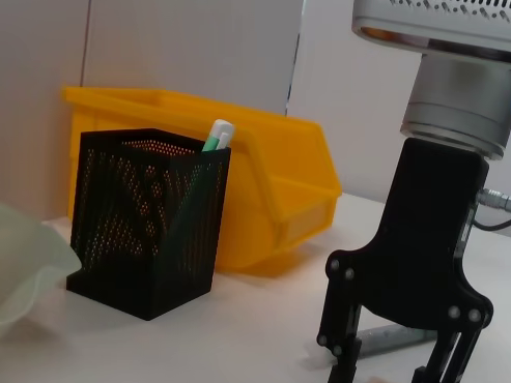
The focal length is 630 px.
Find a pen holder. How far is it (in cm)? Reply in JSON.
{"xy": [150, 193], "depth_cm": 39.6}
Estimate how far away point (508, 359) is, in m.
0.450
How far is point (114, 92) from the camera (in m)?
0.588
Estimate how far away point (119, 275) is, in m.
0.413
